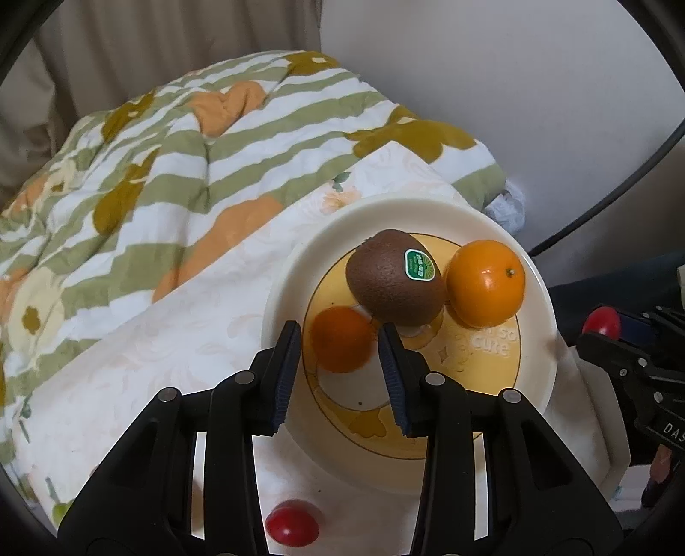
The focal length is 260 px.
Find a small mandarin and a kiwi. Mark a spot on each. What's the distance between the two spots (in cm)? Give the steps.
Small mandarin: pixel (340, 339), depth ≈ 13.8 cm
Kiwi: pixel (392, 284), depth ≈ 14.0 cm
Offset across the image ≈ 4.1 cm
Depth offset = 14.0 - 13.8 = 0.2 cm
Total distance = sqrt(offset across the image^2 + depth offset^2) = sqrt(4.1^2 + 0.2^2) = 4.1 cm
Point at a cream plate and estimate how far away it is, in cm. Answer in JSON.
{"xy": [299, 265], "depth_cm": 15.5}
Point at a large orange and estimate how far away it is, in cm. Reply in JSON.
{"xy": [486, 282], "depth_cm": 13.7}
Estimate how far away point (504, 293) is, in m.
0.135
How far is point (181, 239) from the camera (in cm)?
36.8
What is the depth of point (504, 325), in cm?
17.0
